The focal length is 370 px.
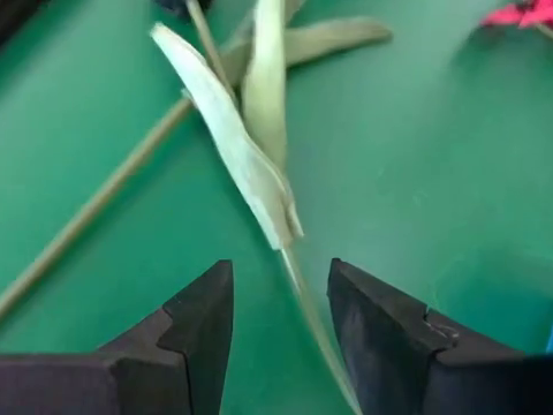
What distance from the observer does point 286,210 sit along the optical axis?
13.4cm

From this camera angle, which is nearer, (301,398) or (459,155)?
(301,398)

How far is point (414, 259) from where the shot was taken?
15.5 centimetres

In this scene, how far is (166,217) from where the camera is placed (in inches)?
5.63

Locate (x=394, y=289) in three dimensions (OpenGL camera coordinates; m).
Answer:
(0.026, -0.018, -0.085)

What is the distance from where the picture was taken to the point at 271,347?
0.138m

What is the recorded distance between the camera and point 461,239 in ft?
0.527

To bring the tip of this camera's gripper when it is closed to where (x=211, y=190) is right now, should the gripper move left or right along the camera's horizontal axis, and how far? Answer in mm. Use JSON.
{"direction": "left", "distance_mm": 28}

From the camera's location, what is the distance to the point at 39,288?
12.9cm

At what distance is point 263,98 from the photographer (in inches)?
5.26

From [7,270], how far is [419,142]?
174mm

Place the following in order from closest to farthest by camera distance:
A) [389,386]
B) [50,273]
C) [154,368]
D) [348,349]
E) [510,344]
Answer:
[154,368] → [389,386] → [348,349] → [50,273] → [510,344]

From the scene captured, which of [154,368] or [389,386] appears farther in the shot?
[389,386]

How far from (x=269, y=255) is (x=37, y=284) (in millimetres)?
87

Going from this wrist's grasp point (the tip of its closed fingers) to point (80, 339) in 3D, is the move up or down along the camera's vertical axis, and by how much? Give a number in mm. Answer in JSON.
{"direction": "down", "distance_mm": 27}

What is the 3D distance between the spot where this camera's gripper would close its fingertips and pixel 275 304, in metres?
0.036

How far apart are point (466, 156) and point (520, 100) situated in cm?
4.3

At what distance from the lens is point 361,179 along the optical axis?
0.160 meters

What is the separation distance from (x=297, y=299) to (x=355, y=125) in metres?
0.079

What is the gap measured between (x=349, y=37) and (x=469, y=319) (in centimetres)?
12.8

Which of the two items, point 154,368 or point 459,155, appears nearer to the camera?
point 154,368

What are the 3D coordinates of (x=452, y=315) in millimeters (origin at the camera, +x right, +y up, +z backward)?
(69, -43, -152)

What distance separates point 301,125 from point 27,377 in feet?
0.469

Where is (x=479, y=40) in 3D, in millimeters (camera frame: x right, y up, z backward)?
(98, 81, -188)

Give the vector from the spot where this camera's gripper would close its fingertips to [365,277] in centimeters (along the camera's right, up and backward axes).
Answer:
(2.0, 0.3, 1.6)

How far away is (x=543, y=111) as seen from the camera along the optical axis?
7.21 inches

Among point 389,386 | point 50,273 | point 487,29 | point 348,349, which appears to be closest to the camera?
point 389,386
